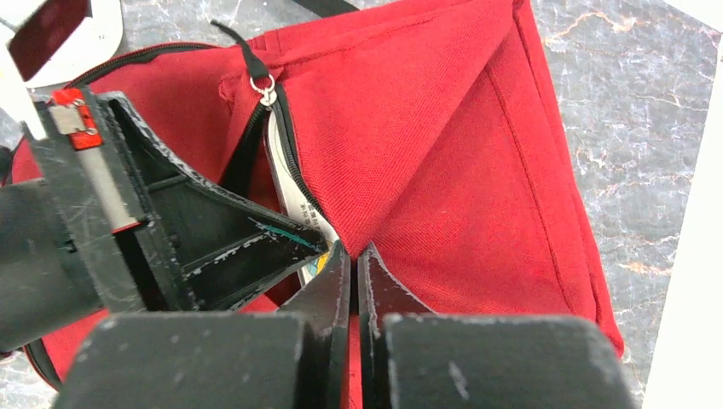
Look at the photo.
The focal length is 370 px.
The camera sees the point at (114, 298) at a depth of 4.7 in.
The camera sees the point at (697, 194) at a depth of 17.0 in.
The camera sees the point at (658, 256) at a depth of 16.4 in.
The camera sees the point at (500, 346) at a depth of 1.3 in.
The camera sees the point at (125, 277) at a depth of 4.8 in.
